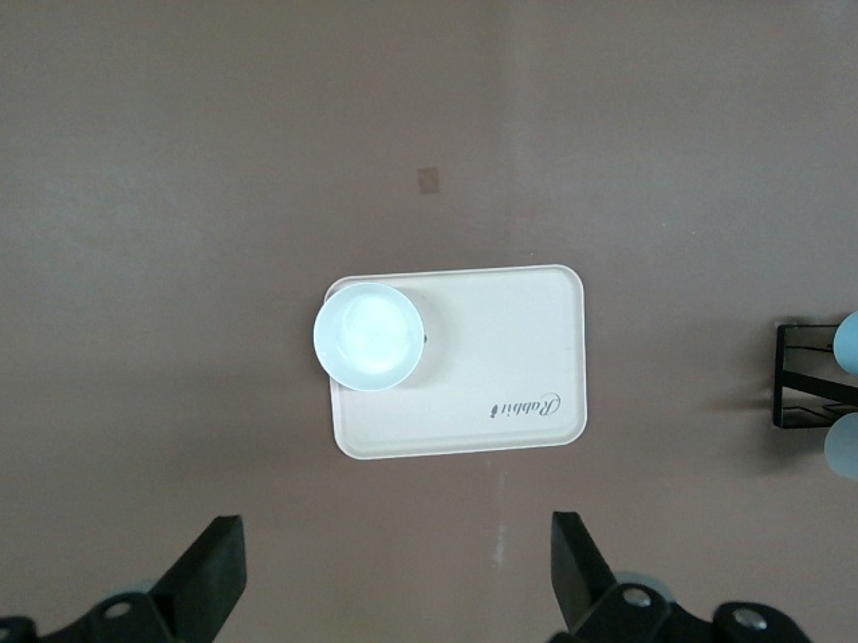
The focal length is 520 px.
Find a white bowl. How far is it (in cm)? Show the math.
Position in the image: (368, 331)
Endpoints: (314, 336), (424, 336)
Size in the image = 424 − 314 = 110 px
Physical size ≈ 12.1 cm
Distance from the camera = focal length × physical size ÷ size in the image = 520 × 12.1 ÷ 110 = 57.2 cm
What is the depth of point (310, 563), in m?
0.64
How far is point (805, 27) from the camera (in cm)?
60.7
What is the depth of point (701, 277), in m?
0.63
